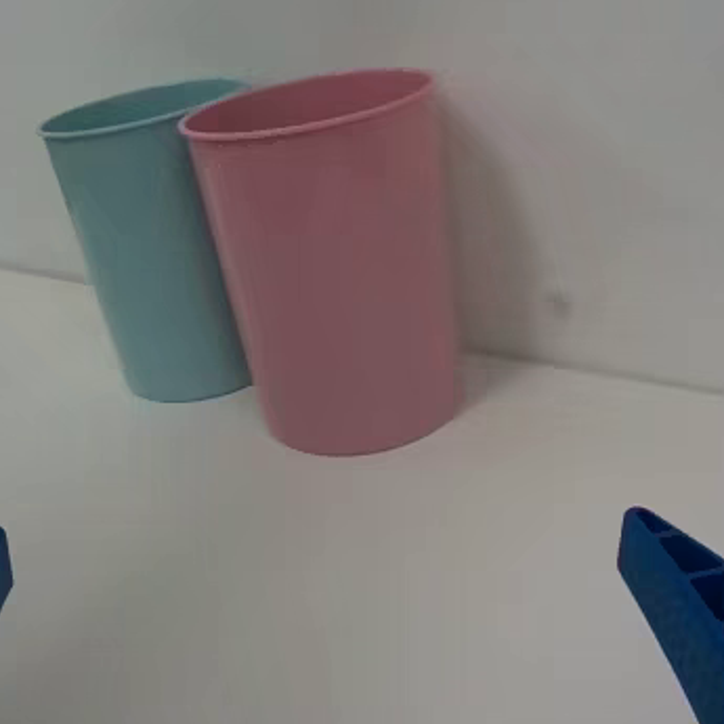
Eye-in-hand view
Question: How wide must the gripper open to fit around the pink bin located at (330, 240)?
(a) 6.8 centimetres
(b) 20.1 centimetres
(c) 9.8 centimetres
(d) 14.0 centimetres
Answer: (d) 14.0 centimetres

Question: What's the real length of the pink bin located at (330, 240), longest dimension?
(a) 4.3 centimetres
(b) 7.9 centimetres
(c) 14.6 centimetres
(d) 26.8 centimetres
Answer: (d) 26.8 centimetres

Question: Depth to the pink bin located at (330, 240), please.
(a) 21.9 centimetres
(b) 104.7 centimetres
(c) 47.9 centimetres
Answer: (c) 47.9 centimetres

